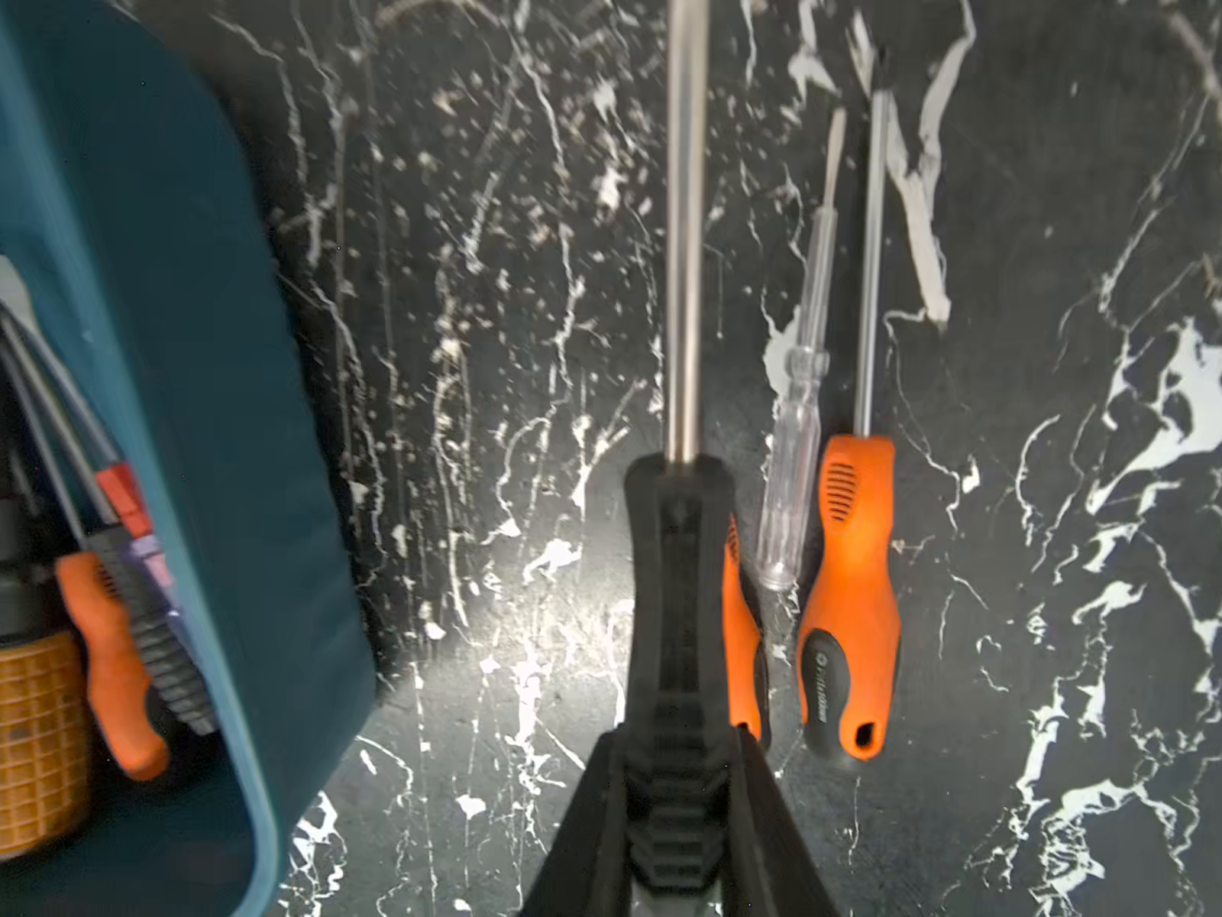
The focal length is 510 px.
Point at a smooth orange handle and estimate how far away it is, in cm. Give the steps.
Pixel: (119, 682)
Opposite edges: (83, 552), (143, 780)
Apparent span = sqrt((143 - 83)^2 + (780 - 552)^2) = 236 px
Real span ≈ 7.5 cm
Depth = focal length * real span / apparent span = 510 * 7.5 / 236 = 16.2 cm
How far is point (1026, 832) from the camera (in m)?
0.198
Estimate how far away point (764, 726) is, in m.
0.186
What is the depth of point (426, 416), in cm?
17.0
